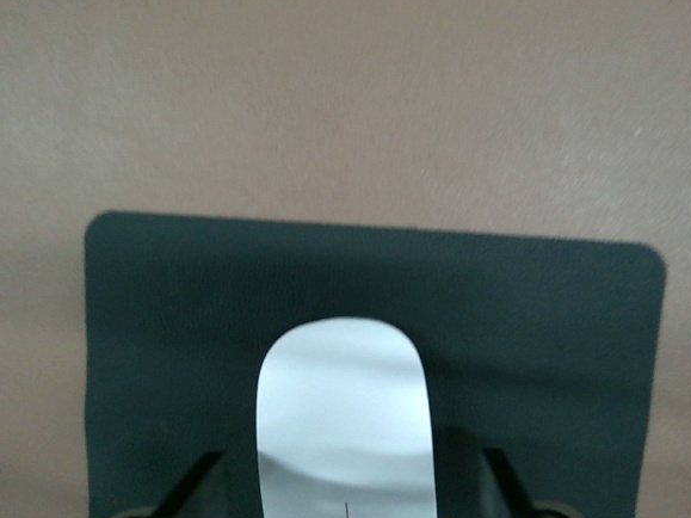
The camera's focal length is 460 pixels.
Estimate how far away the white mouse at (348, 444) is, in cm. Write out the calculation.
Actual size ≈ 6.1 cm
Opposite edges: (257, 450), (431, 440)
Size in the image = sqrt((431 - 257)^2 + (450 - 440)^2) = 174 px
Distance = focal length * actual size / size in the image = 460 * 6.1 / 174 = 16.1 cm
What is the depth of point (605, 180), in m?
0.151
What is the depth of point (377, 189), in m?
0.155
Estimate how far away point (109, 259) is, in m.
0.163
